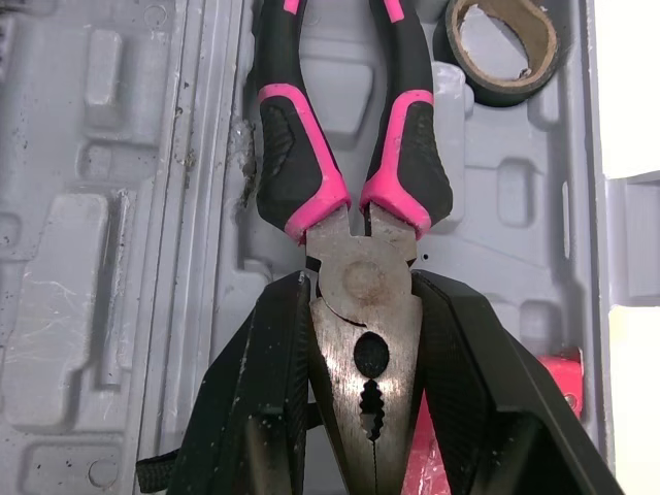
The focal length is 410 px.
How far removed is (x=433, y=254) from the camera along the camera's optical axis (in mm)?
129

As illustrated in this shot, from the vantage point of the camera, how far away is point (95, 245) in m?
0.109

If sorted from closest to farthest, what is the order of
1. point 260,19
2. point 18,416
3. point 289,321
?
point 289,321 → point 18,416 → point 260,19

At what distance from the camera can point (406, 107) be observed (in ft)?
0.349

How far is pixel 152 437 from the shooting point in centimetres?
10.2

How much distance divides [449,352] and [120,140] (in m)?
0.116

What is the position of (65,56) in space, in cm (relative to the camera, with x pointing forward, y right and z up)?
(12.8, -8.4, 6.3)

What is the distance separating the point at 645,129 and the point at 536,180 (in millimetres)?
60

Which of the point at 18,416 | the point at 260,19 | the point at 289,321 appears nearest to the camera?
the point at 289,321

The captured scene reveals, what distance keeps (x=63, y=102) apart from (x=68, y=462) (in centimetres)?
10.8

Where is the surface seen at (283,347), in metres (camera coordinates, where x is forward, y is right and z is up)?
(0.067, -0.008, -0.016)

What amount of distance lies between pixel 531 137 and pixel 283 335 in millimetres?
117

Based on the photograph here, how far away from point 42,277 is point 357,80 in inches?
4.36

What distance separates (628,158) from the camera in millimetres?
153

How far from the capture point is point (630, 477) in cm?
13.8

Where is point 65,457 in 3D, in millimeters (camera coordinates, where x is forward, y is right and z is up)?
(115, -75, -58)

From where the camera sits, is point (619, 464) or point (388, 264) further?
point (619, 464)

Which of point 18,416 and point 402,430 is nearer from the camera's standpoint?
point 402,430

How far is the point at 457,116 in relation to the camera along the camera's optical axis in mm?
127

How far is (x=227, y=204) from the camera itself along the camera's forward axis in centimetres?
11.4

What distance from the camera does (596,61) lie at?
5.12 inches

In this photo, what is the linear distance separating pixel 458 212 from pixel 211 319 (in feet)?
0.259

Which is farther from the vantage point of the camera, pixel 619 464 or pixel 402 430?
pixel 619 464
